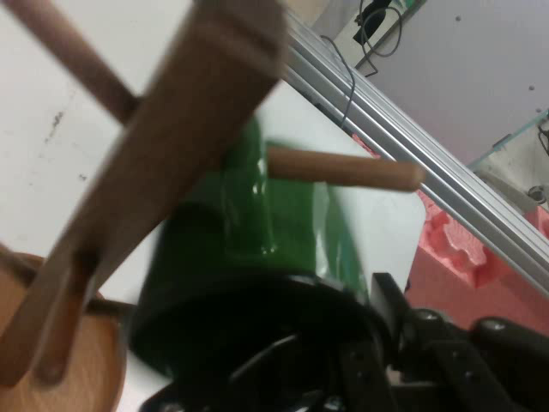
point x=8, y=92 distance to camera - 46 centimeters
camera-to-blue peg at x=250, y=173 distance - can't see any blue peg
